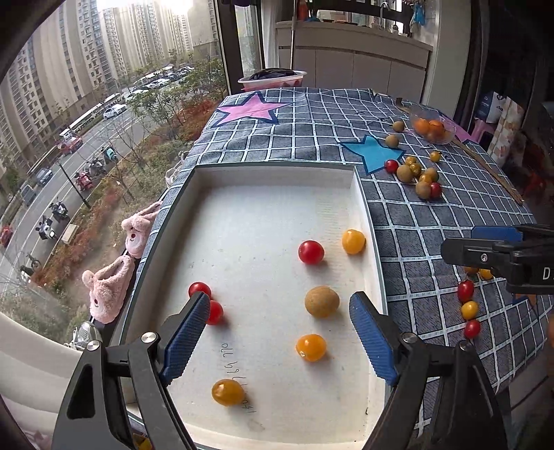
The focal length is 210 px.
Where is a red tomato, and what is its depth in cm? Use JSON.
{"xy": [310, 250], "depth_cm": 19.0}
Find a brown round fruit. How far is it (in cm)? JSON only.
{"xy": [322, 300], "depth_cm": 15.7}
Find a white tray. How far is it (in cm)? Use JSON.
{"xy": [233, 230], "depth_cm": 23.3}
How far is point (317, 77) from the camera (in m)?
1.311
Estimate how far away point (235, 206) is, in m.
0.256
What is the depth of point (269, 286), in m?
0.191
